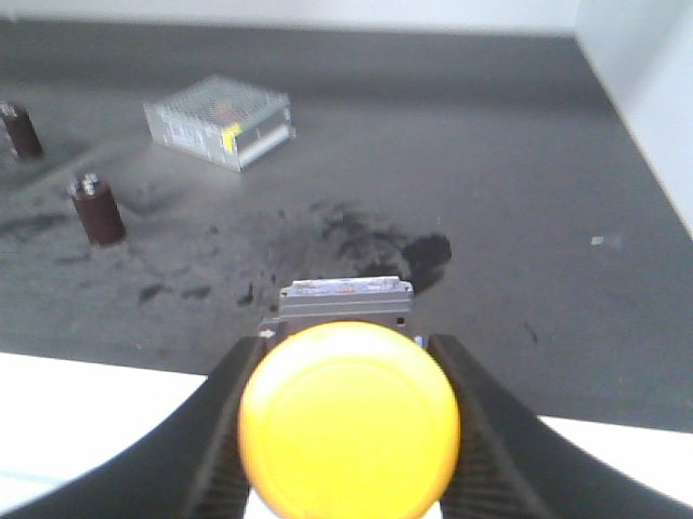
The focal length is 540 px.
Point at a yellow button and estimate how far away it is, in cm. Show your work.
Pixel: (350, 416)
Edges: (239, 420), (458, 420)
Size in the image = 458 - 239 = 219 px
Physical size ≈ 3.6 cm
Depth = focal length × physical size / size in the image = 540 × 3.6 / 219 = 8.9 cm
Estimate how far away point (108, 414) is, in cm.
30.0
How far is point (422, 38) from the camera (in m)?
0.856
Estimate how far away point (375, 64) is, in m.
0.773
